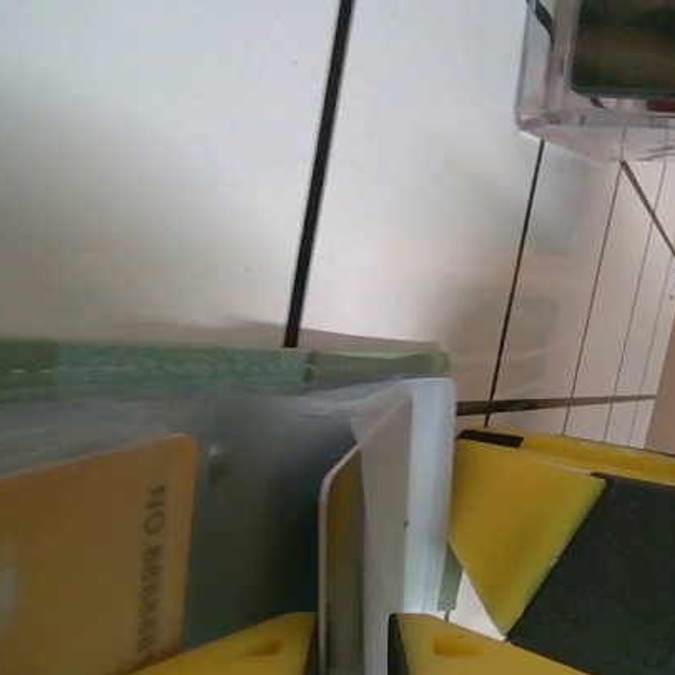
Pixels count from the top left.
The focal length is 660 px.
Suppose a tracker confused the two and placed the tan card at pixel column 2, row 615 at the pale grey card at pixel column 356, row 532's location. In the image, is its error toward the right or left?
right
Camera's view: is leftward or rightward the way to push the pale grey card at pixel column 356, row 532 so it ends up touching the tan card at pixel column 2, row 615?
leftward
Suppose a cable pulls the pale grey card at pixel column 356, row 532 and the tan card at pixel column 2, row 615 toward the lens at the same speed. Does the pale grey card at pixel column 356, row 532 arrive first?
no
